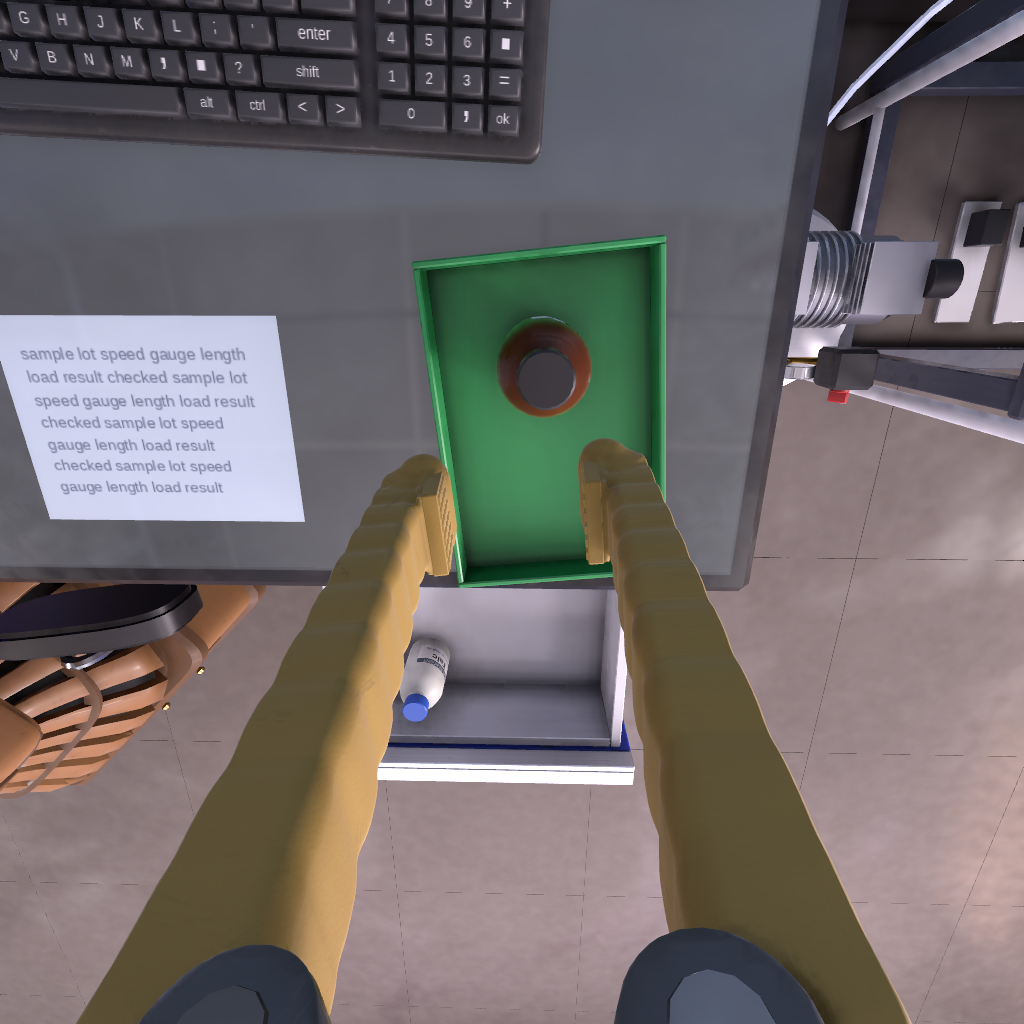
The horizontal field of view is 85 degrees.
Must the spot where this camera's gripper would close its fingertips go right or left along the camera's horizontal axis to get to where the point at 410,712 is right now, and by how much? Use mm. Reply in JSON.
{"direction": "left", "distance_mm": 117}

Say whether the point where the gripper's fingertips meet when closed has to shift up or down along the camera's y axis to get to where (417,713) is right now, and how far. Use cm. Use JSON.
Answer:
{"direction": "down", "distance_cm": 23.6}

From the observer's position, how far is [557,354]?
265 mm

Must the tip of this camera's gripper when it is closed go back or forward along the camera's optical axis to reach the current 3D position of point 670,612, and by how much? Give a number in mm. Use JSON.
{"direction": "back", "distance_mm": 118}

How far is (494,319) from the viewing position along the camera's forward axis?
1.206 feet

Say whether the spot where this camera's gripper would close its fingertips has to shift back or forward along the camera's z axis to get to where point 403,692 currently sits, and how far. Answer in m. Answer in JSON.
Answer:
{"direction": "forward", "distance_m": 0.429}

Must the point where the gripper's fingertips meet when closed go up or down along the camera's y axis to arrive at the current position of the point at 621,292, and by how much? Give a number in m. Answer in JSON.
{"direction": "up", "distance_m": 0.135}

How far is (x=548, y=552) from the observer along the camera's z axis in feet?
1.40

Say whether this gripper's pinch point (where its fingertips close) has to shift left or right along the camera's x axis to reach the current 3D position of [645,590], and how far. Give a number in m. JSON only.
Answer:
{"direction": "right", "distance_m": 0.028}

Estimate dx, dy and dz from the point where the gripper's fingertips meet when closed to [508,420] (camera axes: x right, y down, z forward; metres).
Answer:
(-0.004, -0.058, 0.158)

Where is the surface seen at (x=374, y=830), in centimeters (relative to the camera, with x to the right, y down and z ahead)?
(-42.0, 97.3, 171.3)

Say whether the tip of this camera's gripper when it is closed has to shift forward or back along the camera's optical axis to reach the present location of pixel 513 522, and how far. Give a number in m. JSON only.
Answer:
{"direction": "forward", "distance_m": 0.185}

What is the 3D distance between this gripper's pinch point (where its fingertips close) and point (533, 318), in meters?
0.14

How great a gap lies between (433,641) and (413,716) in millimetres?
108

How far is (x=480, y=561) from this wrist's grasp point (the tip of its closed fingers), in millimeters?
204

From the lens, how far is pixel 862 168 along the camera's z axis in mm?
1041

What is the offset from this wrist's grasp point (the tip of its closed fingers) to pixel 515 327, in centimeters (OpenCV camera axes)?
(0.0, -10.5, 10.4)

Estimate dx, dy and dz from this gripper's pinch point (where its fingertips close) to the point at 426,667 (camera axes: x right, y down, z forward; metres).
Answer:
(-0.105, 0.193, 0.442)

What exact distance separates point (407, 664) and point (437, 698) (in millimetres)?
59

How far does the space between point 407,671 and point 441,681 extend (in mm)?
43
